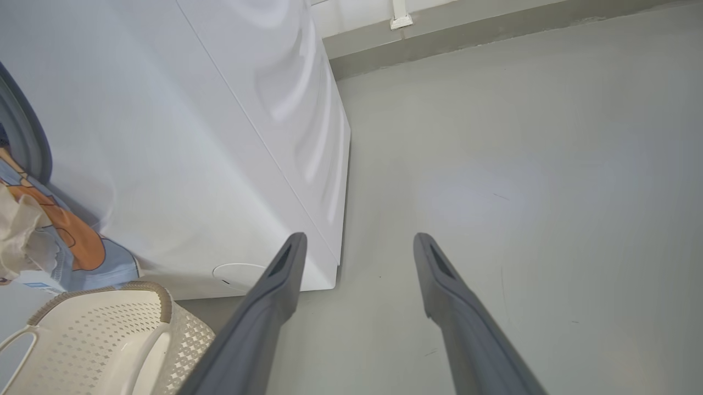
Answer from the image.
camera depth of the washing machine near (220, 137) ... 192 mm
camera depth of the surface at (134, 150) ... 197 mm
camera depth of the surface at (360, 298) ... 395 mm
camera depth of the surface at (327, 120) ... 453 mm
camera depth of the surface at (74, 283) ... 283 mm
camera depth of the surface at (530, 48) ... 667 mm
